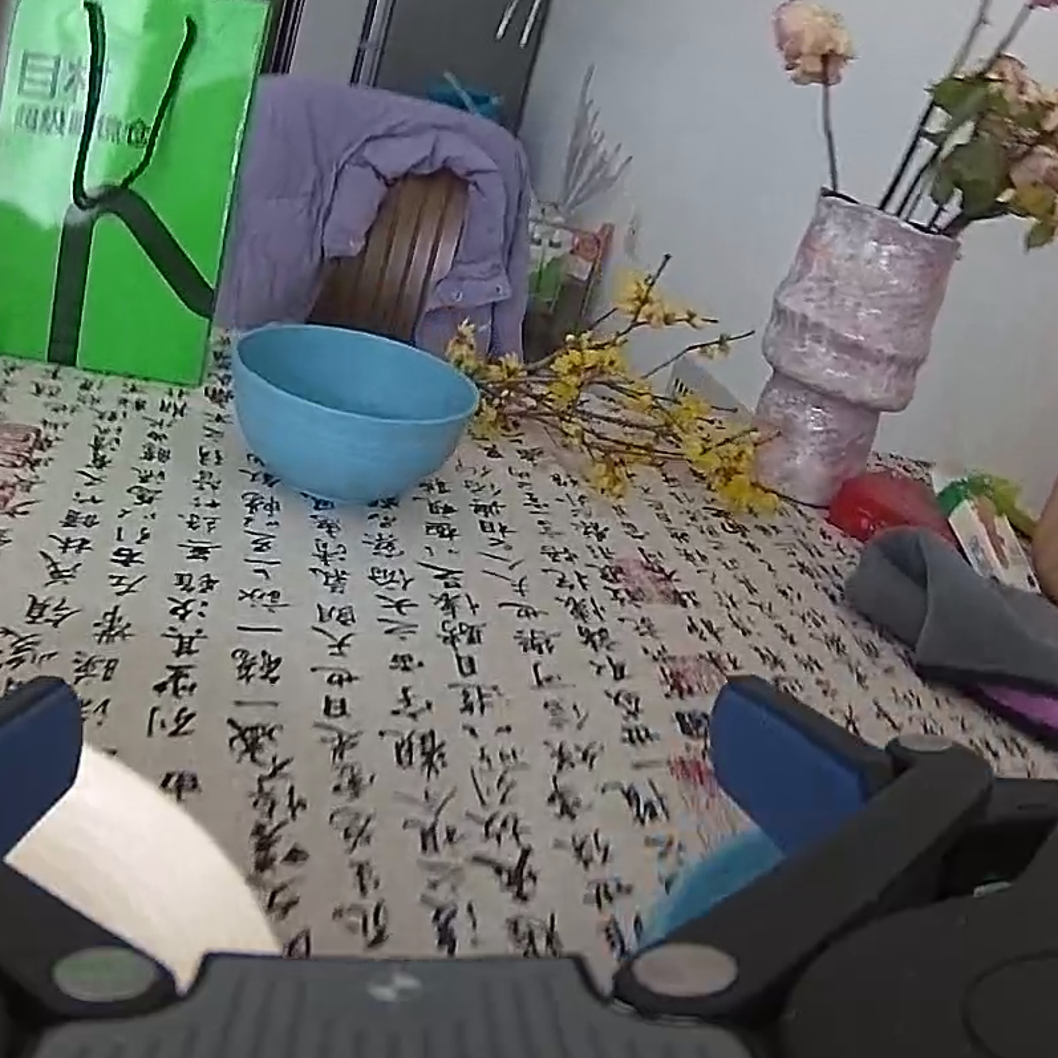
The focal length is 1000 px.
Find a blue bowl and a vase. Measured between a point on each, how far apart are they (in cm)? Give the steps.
Blue bowl: pixel (347, 416), depth: about 50.6 cm
Vase: pixel (848, 339), depth: about 68.2 cm
Gap in the image plane: about 36.6 cm
Depth gap = 68.2 - 50.6 = 17.6 cm
Straight-line distance = sqrt(gap in the image plane^2 + depth gap^2) = sqrt(36.6^2 + 17.6^2) = 40.6 cm
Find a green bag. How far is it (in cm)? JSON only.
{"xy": [104, 236], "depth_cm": 63.3}
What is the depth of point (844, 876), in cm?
6.9
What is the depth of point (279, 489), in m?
0.57
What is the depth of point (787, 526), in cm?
68.5
